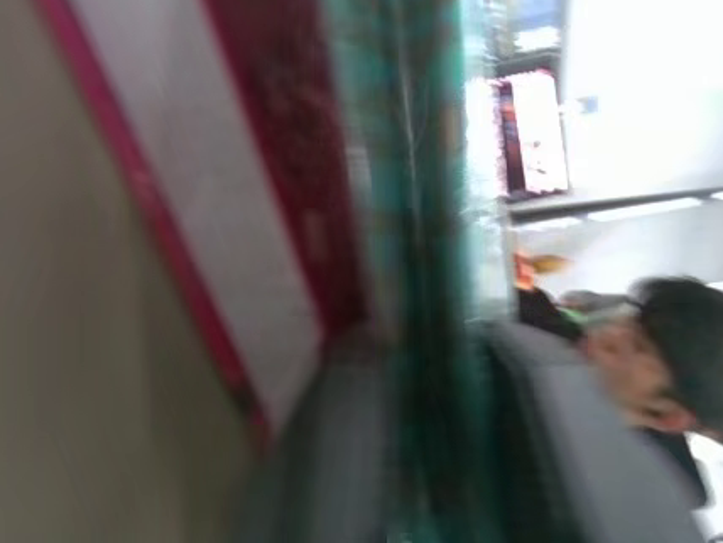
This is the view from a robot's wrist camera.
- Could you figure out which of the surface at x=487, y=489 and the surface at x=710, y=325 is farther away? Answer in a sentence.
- Of the surface at x=487, y=489 and the surface at x=710, y=325, the one sitting further away is the surface at x=710, y=325.
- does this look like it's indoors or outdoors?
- indoors, in a bright room
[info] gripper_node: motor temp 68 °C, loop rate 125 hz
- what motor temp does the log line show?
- 68 °c
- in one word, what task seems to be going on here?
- unclear
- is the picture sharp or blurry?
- it's blurry, with things smeared as if the camera was moving.
